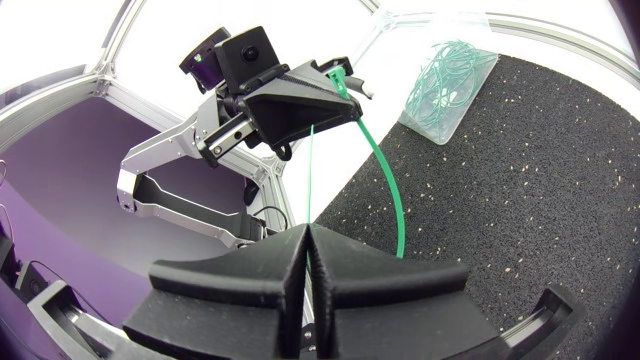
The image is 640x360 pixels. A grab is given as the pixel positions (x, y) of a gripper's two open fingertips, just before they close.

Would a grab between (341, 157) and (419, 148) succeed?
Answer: Yes

